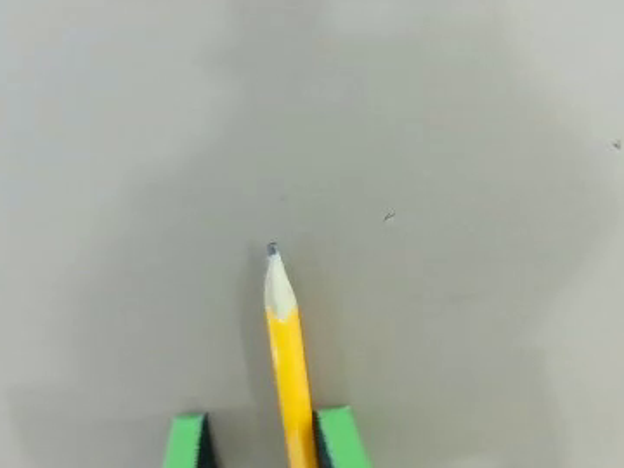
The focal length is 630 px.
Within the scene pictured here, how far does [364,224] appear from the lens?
0.463 ft

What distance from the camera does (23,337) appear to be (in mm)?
148

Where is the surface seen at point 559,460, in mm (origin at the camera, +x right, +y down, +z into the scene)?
(70, 62, 160)

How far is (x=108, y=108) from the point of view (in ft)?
0.439

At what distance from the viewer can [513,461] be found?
0.523ft

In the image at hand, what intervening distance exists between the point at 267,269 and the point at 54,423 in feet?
0.244

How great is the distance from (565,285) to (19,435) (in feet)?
0.494

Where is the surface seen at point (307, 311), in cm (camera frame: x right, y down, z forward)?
(-0.1, 1.8, 14.7)

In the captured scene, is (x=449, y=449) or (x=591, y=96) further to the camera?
(x=449, y=449)

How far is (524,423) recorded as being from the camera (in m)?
0.156

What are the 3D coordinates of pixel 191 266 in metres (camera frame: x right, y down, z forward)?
(-0.028, 0.007, 0.144)

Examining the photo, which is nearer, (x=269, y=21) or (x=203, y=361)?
(x=269, y=21)

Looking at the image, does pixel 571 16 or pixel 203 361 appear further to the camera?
pixel 203 361

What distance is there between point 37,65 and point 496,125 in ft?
0.342

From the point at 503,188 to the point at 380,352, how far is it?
0.160 feet

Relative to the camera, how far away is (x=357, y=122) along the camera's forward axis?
0.444ft

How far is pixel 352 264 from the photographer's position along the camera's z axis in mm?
144

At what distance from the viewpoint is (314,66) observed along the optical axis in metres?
0.132

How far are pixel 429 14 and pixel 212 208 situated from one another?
64 mm

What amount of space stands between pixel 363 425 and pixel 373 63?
0.290 ft

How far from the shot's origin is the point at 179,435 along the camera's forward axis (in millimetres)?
136
